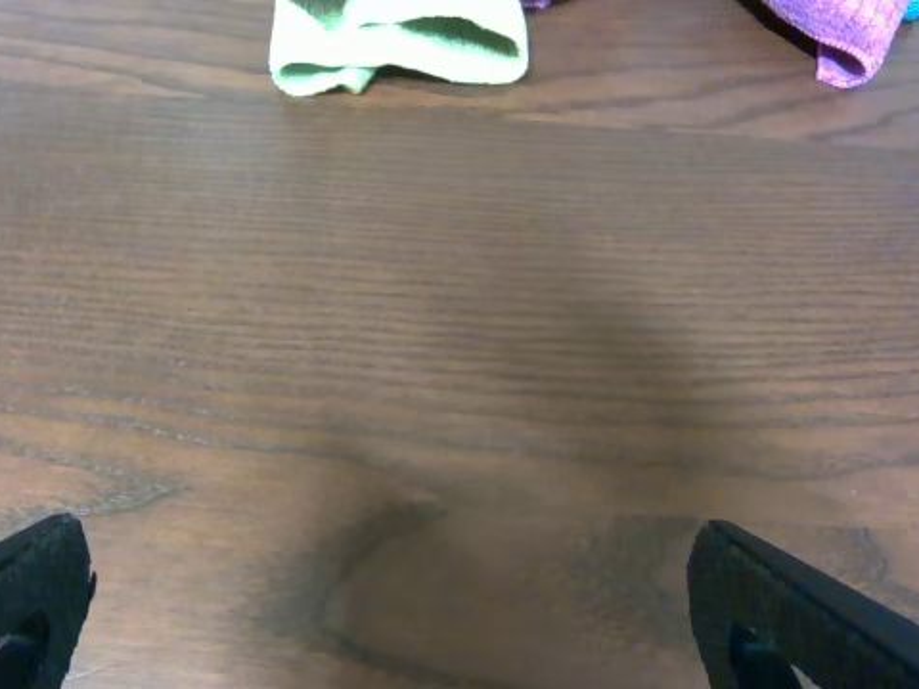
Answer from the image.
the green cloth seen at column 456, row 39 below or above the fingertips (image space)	above
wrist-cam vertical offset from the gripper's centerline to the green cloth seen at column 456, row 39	80 millimeters up
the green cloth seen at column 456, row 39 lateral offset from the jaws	33 millimeters right
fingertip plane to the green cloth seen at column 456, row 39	245 millimeters
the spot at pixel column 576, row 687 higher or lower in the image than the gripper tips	lower
